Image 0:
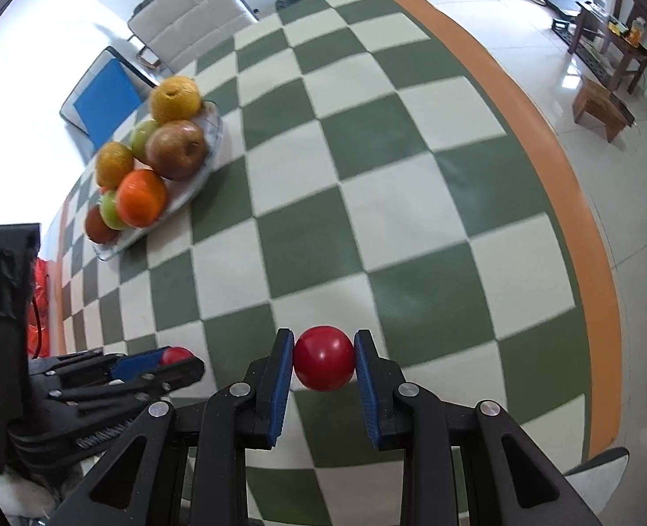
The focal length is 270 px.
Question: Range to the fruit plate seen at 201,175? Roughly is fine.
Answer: 9 inches

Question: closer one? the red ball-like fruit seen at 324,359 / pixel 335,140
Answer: The red ball-like fruit seen at 324,359

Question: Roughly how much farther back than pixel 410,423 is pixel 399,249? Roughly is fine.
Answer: 5 inches

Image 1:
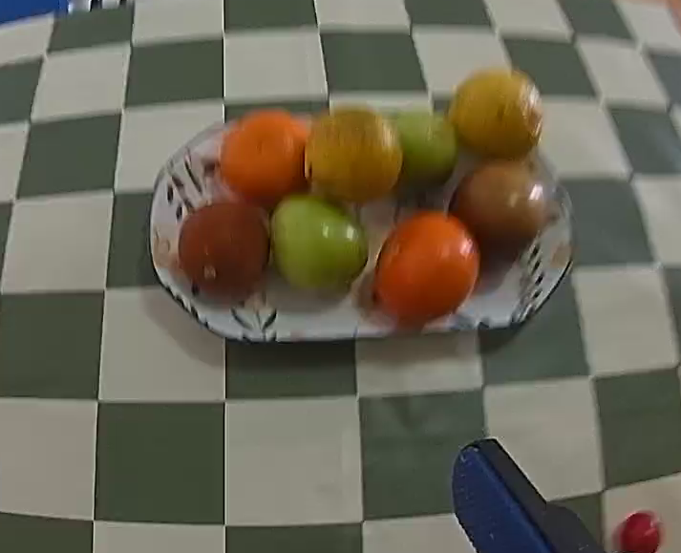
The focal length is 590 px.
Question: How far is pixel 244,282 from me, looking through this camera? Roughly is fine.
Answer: 13 inches

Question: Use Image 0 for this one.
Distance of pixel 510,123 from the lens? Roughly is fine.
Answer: 7 inches

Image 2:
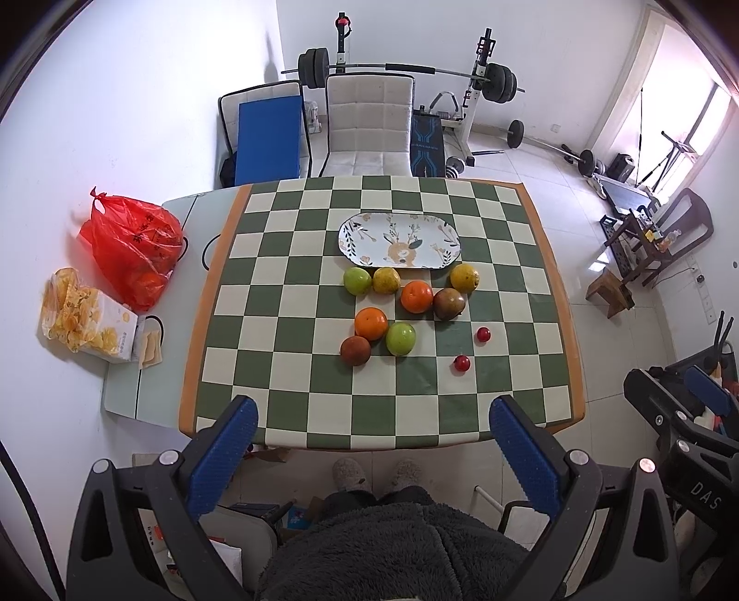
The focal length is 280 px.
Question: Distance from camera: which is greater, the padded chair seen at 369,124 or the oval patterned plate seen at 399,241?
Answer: The padded chair

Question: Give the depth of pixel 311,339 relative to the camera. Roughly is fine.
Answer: 21 inches

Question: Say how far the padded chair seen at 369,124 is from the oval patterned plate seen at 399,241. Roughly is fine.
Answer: 34 inches

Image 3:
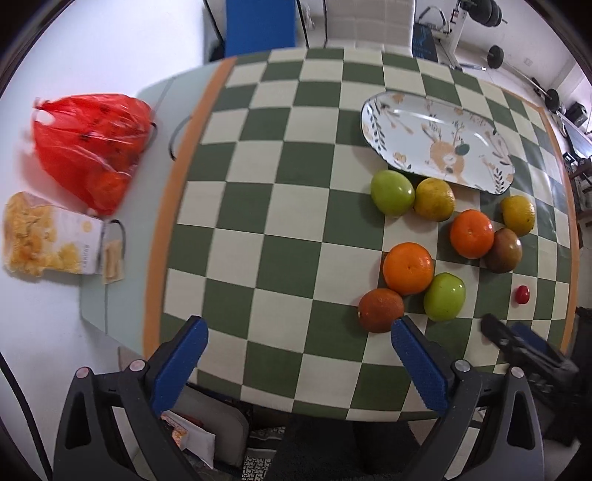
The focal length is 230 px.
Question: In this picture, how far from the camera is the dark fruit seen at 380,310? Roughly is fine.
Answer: 9 inches

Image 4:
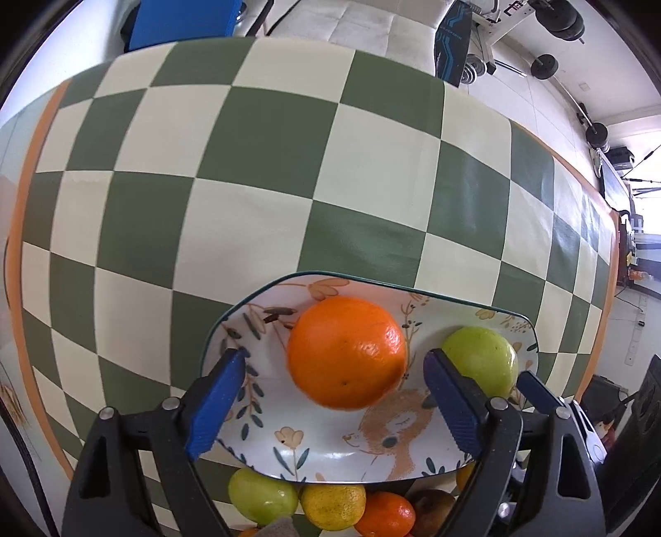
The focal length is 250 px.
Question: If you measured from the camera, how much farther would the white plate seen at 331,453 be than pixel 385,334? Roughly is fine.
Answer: 2 inches

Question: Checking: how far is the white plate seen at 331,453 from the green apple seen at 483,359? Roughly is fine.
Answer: 5 inches

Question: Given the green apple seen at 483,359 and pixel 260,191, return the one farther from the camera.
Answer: Pixel 260,191

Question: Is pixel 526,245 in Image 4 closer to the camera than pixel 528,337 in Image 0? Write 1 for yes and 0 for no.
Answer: 0

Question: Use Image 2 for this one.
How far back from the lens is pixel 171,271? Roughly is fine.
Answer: 23 inches

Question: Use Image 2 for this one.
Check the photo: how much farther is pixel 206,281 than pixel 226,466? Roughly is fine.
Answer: 20 inches

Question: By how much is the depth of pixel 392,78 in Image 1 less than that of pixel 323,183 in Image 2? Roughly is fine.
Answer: 11 inches

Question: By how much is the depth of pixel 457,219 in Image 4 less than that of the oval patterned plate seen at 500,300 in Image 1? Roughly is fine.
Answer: 8 inches

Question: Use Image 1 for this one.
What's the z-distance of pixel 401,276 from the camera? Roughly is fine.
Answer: 12 inches

